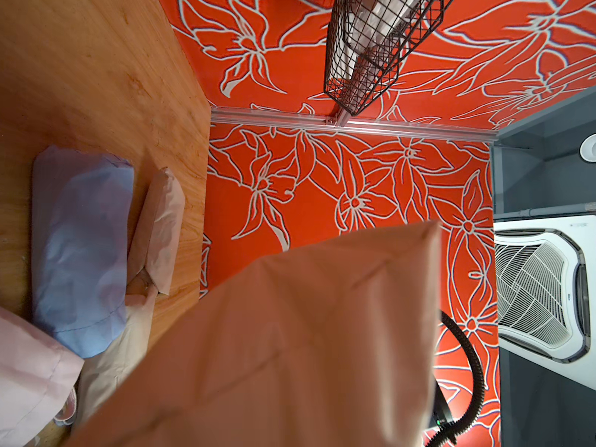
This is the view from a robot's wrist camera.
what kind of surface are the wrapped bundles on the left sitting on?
a wood-grain surface
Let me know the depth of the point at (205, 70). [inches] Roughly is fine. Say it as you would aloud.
twenty-three inches
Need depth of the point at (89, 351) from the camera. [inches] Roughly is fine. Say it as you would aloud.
eight inches
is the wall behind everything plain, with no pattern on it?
no, it has a floral pattern
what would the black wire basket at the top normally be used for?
It's for holding or storing small items.
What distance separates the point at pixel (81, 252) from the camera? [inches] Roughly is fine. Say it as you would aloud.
eight inches
